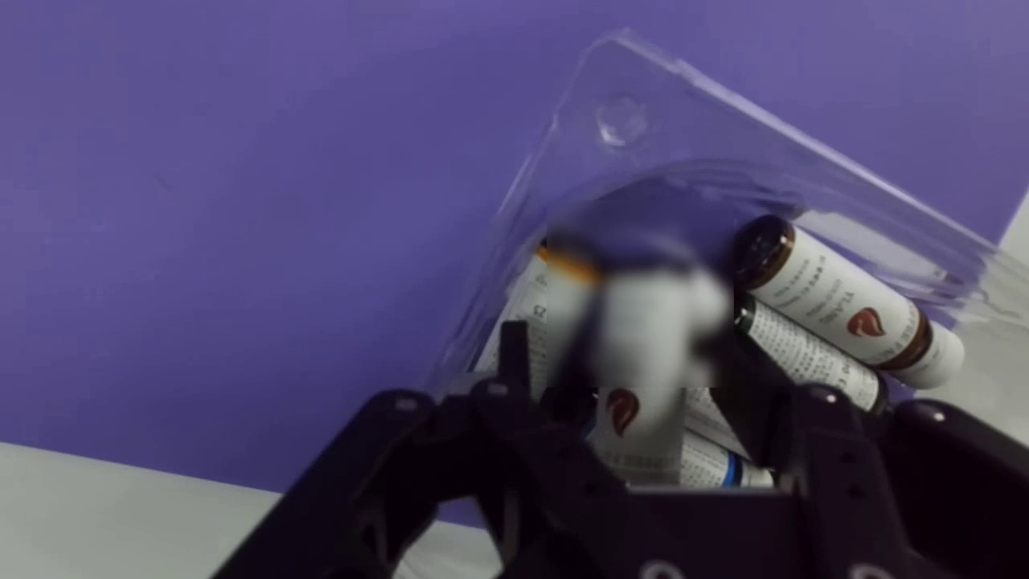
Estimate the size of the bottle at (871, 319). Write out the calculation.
Physical size ≈ 8.3 cm
Endpoints: (735, 238), (957, 371)
Apparent size = √((957 − 735)² + (371 − 238)²) = 259 px
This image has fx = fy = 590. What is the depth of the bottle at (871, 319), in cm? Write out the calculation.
Distance = focal length × physical size / apparent size = 590 × 8.3 / 259 = 18.9 cm
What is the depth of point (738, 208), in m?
0.188
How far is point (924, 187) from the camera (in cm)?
18.8
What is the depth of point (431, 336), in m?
0.203
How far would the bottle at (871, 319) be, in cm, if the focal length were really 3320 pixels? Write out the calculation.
Distance = focal length × physical size / apparent size = 3320 × 8.3 / 259 = 106.4 cm
